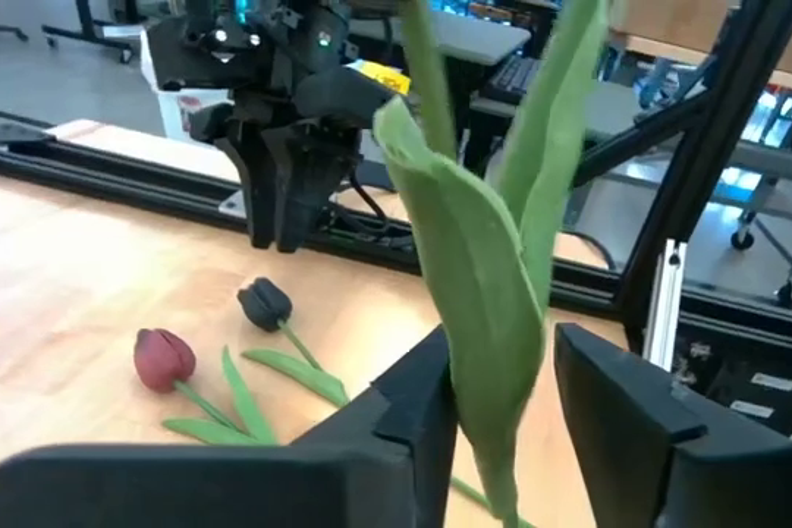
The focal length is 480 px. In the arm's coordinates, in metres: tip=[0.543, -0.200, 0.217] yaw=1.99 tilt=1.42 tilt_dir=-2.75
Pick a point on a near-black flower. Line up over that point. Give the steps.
Near-black flower: pixel (266, 302)
Spot straight below the gripper: below the image
Gap right in the image ≈ -0.139 m
Gap up in the image ≈ 0.250 m
Image right, in the arm's axes = (cos(yaw), sin(yaw)) = (cos(1.99), sin(1.99)) = (-0.407, 0.913)
Image up, in the arm's axes = (-sin(yaw), cos(yaw)) = (-0.913, -0.407)
Move = gap right × image right + gap up × image up = -0.139 × (-0.407, 0.913) + 0.250 × (-0.913, -0.407) = (-0.172, -0.229) m
Target = tip + move = (0.543, -0.200) + (-0.172, -0.229) = (0.371, -0.429) m
Distance to move = √((-0.172)² + (-0.229)²) = 0.286 m
Lined up already (within 0.02 m)? 0.286 ≥ 0.02, so no
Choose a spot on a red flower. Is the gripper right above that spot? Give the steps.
Red flower: pixel (165, 358)
Spot straight below the gripper: below the image
Gap right in the image ≈ -0.181 m
Gap up in the image ≈ 0.171 m
Image right, in the arm's axes = (cos(yaw), sin(yaw)) = (cos(1.99), sin(1.99)) = (-0.407, 0.913)
Image up, in the arm's axes = (-sin(yaw), cos(yaw)) = (-0.913, -0.407)
Move = gap right × image right + gap up × image up = -0.181 × (-0.407, 0.913) + 0.171 × (-0.913, -0.407) = (-0.082, -0.235) m
Target = tip + move = (0.543, -0.200) + (-0.082, -0.235) = (0.461, -0.435) m
Distance to move = √((-0.082)² + (-0.235)²) = 0.249 m
Lined up (within 0.02 m)? 0.249 ≥ 0.02, so no
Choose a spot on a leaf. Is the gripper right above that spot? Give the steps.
Leaf: pixel (255, 423)
Spot straight below the gripper: below the image
Gap right in the image ≈ -0.110 m
Gap up in the image ≈ 0.151 m
Image right, in the arm's axes = (cos(yaw), sin(yaw)) = (cos(1.99), sin(1.99)) = (-0.407, 0.913)
Image up, in the arm's axes = (-sin(yaw), cos(yaw)) = (-0.913, -0.407)
Move = gap right × image right + gap up × image up = -0.110 × (-0.407, 0.913) + 0.151 × (-0.913, -0.407) = (-0.093, -0.162) m
Target = tip + move = (0.543, -0.200) + (-0.093, -0.162) = (0.450, -0.362) m
Distance to move = √((-0.093)² + (-0.162)²) = 0.187 m
Lined up (within 0.02 m)? 0.187 ≥ 0.02, so no
